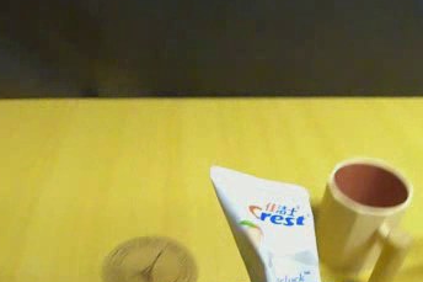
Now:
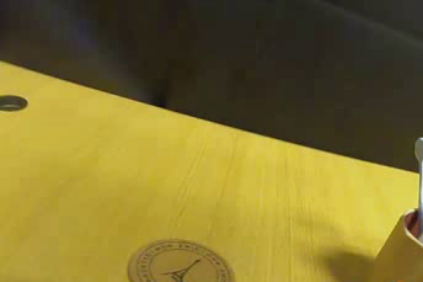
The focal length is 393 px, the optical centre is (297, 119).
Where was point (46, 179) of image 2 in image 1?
[12, 210]
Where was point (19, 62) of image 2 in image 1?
out of view
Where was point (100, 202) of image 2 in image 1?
[64, 218]
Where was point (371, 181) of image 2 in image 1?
[312, 119]
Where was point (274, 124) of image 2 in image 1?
[203, 91]
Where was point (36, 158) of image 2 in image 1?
out of view
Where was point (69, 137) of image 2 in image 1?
[19, 160]
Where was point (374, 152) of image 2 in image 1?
[309, 89]
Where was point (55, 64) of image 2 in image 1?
out of view
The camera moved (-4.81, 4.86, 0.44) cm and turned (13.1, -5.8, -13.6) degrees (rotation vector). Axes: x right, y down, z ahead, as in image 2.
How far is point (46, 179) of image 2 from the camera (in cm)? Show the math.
Same point in image 1: (12, 210)
Lens distortion: too large to triangulate
Depth: about 33.6 cm
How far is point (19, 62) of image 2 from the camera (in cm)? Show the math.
Same point in image 1: out of view, so can't triangulate
Depth: about 51.0 cm
